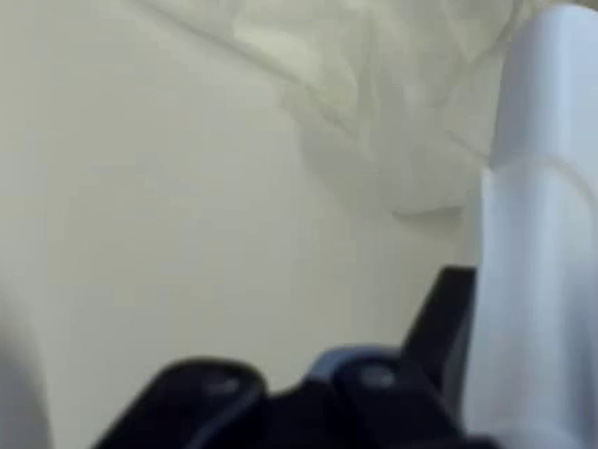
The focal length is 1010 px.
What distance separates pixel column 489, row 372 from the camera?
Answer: The depth is 14.8 centimetres.
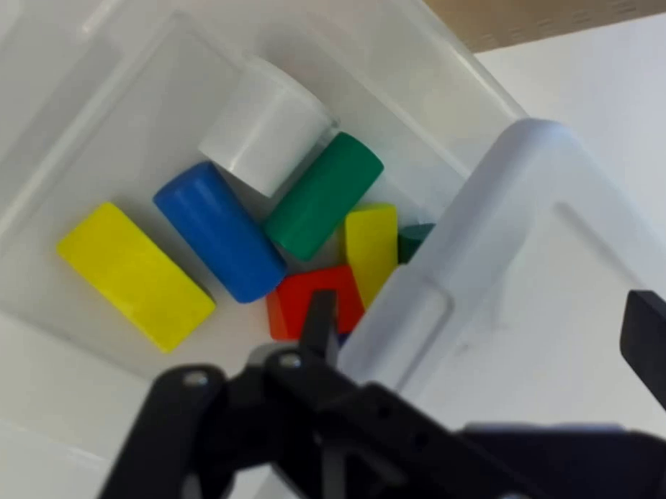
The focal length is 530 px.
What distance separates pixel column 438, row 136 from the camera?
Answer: The depth is 28.9 centimetres.
